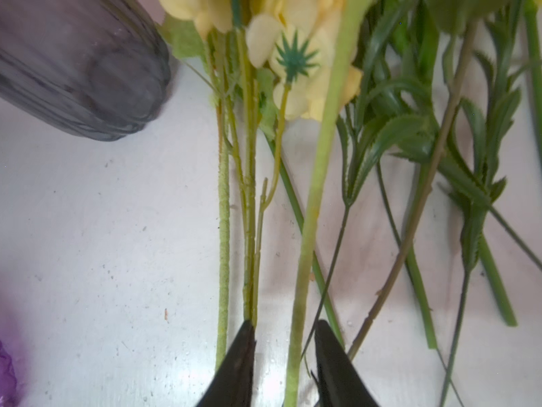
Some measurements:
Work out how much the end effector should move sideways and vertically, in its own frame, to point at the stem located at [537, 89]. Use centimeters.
15.0 right and 8.3 up
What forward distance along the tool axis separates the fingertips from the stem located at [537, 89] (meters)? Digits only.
0.088
